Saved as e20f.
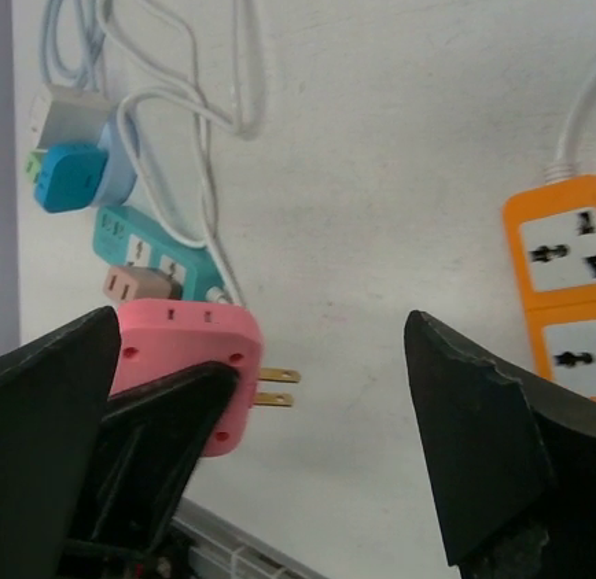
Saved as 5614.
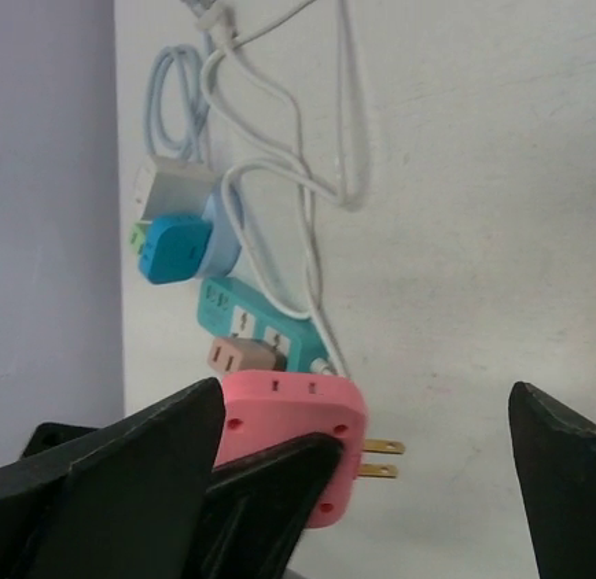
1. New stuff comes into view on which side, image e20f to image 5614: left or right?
left
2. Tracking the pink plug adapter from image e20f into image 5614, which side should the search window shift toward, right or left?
right
